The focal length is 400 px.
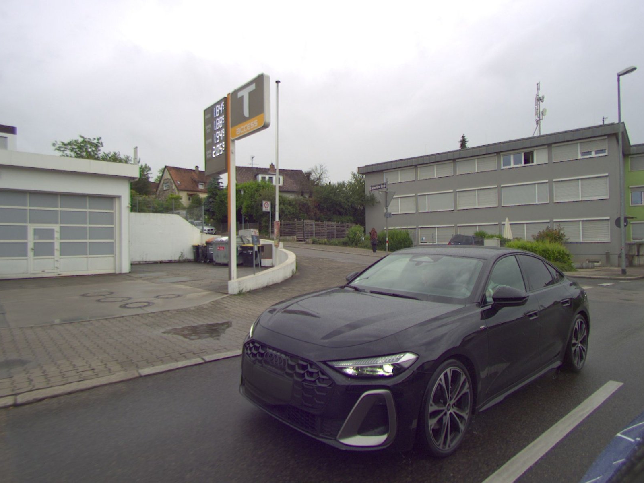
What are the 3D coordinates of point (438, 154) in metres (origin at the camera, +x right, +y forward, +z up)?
(11.31, 39.07, 8.12)

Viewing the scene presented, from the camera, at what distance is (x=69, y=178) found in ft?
50.4

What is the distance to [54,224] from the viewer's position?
50.1 ft

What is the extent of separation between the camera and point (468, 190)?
37.9m

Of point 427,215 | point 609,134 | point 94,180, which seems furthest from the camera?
point 427,215

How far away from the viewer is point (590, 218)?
3190cm

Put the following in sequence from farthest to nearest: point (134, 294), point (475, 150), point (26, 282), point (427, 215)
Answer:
1. point (427, 215)
2. point (475, 150)
3. point (26, 282)
4. point (134, 294)

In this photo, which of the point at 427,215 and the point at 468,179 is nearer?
the point at 468,179

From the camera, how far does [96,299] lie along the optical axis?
9231 millimetres

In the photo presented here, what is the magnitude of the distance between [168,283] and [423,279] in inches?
370

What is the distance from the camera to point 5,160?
13695 mm

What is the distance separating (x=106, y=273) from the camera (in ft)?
52.6

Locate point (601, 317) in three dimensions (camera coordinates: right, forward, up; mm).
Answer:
(5590, 8223, -1463)

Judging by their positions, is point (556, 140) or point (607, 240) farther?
point (556, 140)

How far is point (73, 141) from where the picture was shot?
54.2 m

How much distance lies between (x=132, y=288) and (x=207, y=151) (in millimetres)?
4275

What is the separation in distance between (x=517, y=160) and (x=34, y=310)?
1571 inches

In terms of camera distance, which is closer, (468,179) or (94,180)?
(94,180)

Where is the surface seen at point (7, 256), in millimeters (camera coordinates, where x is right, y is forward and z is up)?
(-11525, 14278, -549)

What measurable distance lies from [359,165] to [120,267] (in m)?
32.4

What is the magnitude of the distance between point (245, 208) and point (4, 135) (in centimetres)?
2031

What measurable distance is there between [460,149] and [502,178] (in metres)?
4.92

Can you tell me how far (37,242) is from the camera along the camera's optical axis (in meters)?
14.9
